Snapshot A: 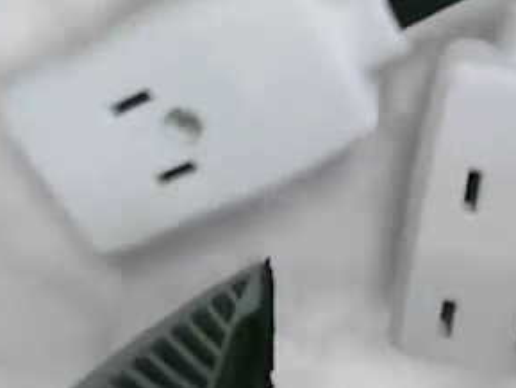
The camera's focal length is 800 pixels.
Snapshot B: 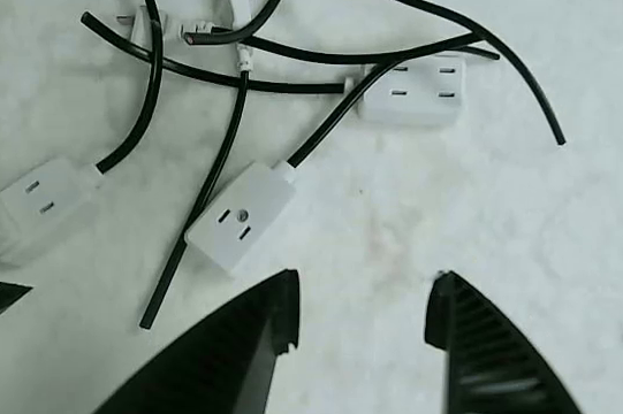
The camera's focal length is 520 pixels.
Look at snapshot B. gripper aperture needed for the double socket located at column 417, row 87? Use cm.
3.0 cm
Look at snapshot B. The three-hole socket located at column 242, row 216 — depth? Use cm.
22.8 cm
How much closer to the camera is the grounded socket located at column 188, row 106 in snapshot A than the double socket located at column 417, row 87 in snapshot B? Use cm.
11.9 cm
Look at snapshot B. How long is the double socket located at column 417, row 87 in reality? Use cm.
4.4 cm
